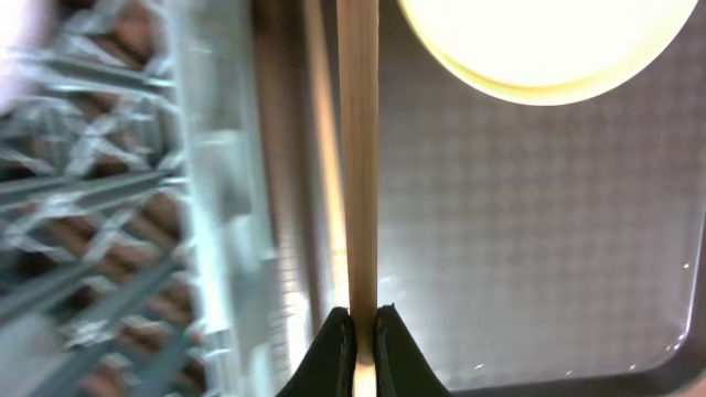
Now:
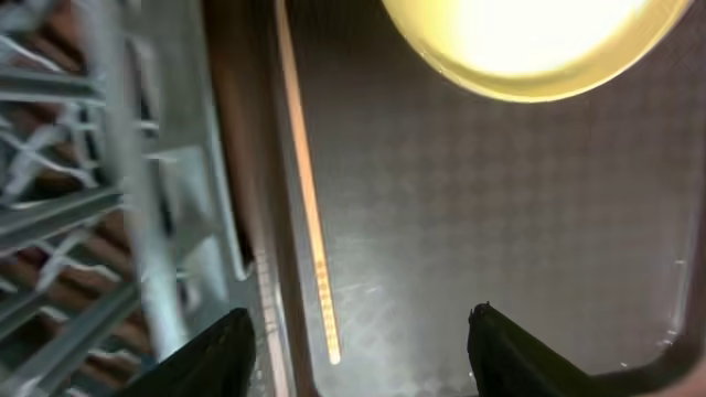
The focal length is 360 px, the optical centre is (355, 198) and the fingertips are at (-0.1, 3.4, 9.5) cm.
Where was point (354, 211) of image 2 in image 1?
[375, 204]
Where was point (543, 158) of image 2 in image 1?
[552, 159]
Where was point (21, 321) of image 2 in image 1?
[77, 284]
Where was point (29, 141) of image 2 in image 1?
[92, 128]
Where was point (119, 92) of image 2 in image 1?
[181, 82]
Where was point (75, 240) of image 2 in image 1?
[127, 216]
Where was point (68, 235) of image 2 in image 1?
[119, 212]
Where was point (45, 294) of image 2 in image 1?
[98, 264]
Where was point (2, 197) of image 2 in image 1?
[62, 177]
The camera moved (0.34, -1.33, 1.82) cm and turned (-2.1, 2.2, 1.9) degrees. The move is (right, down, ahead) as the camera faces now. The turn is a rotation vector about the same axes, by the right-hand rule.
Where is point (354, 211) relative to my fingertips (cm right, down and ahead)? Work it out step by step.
In image 1: (375, 204)
Lens distortion: small
With the camera's turn undone = (375, 204) rotated by (2.1, -2.2, -1.9) degrees = (361, 190)
Shift in y = 190 - 211 = -21 px
Pixels from centre = 190 - 198 = -8 px
Depth = (focal length · move down - pixels from centre · move ahead) / shift = (360 · (-1.33) - (-8) · 1.82) / (-21) = (-478.8 - (-14.56)) / (-21) = -464.24 / (-21) = 22.1 cm
Right of the camera = (x - centre x) · depth / focal length = (354 - 355) · 22.1 / 360 = -0.1 cm
Down from the camera = (y - centre y) · depth / focal length = (211 - 198) · 22.1 / 360 = 0.8 cm
From the fingertips = (right, down, depth) - fingertips = (-0.1, 0.8, 22.1) - (-0.1, 3.4, 9.5) = (0.0, -2.6, 12.6) cm
Between the fingers? no
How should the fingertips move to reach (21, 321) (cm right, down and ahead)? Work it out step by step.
In image 1: (77, 284)
Lens distortion: small
With the camera's turn undone = (77, 284) rotated by (2.1, -2.2, -1.9) degrees = (60, 282)
Shift in x = 60 - 21 = 39 px
Pixels from centre = 60 - 355 = -295 px
Depth = (focal length · move right - pixels from centre · move ahead) / shift = (360 · 0.34 - (-295) · 1.82) / 39 = (122.4 - (-536.9)) / 39 = 659.3 / 39 = 16.9 cm
Right of the camera ≈ -15.9 cm
Down from the camera ≈ 5.8 cm
From the fingertips = (right, down, depth) - fingertips = (-15.9, 5.8, 16.9) - (-0.1, 3.4, 9.5) = (-15.8, 2.4, 7.4) cm
Between the fingers? no
